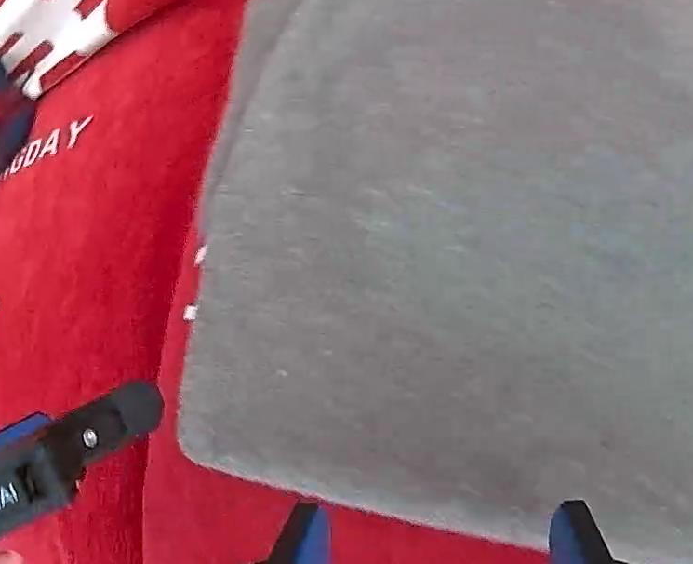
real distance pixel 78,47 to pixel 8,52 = 9.3 centimetres
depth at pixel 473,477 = 14.5 centimetres
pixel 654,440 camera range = 12.1 centimetres
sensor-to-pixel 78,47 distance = 39.3 centimetres
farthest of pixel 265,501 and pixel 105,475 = pixel 105,475
